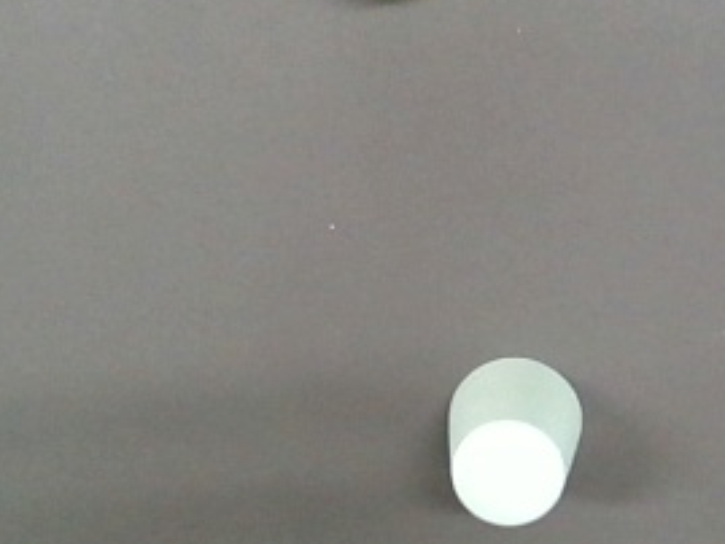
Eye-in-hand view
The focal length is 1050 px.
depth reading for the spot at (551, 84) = 55 cm
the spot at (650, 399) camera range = 57 cm
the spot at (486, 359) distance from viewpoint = 59 cm
